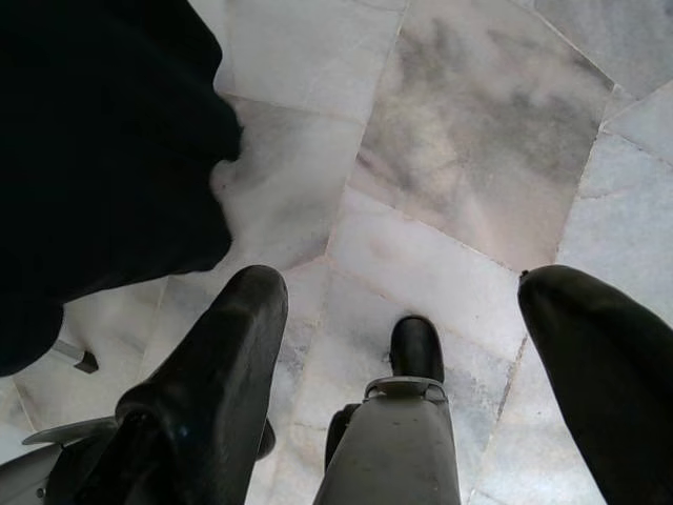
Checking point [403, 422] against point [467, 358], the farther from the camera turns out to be point [467, 358].
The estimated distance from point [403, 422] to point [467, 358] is 0.359 m.
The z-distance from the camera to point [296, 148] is 0.661 m.
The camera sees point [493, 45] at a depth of 0.609 m.
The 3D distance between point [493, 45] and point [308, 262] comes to 0.417 m.
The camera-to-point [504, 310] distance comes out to 0.595 m.
